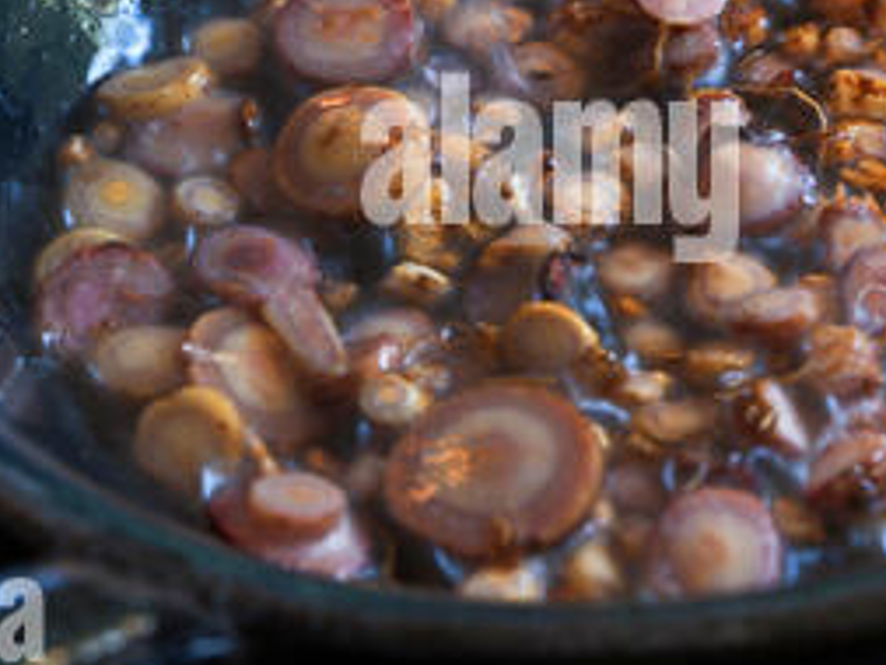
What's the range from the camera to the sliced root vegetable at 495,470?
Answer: Approximately 13.2 in.
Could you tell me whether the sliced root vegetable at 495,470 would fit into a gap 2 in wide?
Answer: yes
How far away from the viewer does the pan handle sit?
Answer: I'd say 10.9 in.
